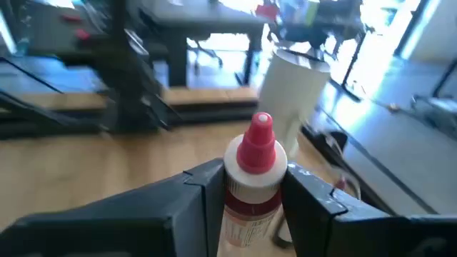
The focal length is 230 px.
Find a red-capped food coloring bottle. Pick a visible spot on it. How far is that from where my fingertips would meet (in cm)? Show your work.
Where the fingertips would meet: pixel (255, 168), depth ≈ 10.9 cm
Red-capped food coloring bottle: pixel (254, 156), depth ≈ 8.8 cm
Ahead = object depth - fingertip depth = 8.8 - 10.9 = -2.1 cm
Right of the fingertips ≈ -0.2 cm
Down from the fingertips ≈ -0.8 cm
Total distance = √(ahead² + right² + down²) = √((-2.1)² + (-0.2)² + (-0.8)²) = 2.3 cm
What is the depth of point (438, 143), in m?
2.183
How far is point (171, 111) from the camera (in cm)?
51.5
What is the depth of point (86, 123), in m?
0.439
